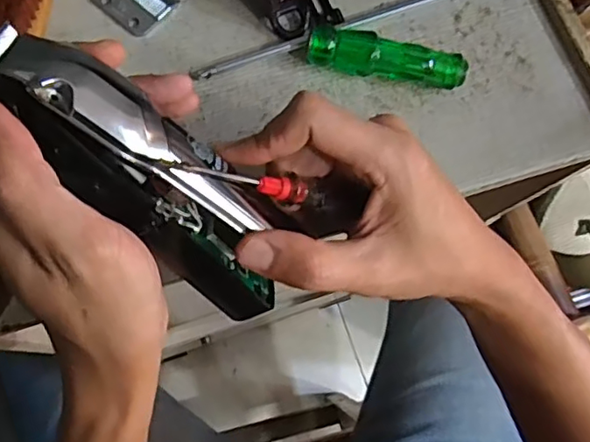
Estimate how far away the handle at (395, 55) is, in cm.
35.0
